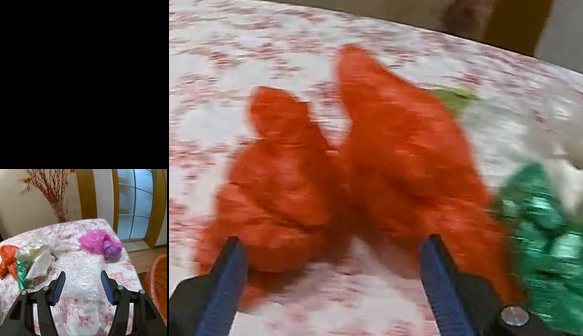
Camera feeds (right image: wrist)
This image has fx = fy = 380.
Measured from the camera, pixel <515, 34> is 86.0 centimetres away.
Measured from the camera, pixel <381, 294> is 18.8 centimetres away.
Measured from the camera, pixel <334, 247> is 20.4 centimetres away.
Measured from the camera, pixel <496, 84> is 40.4 centimetres away.
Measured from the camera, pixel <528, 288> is 18.0 centimetres away.
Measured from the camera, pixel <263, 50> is 35.2 centimetres away.
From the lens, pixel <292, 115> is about 20.2 centimetres away.
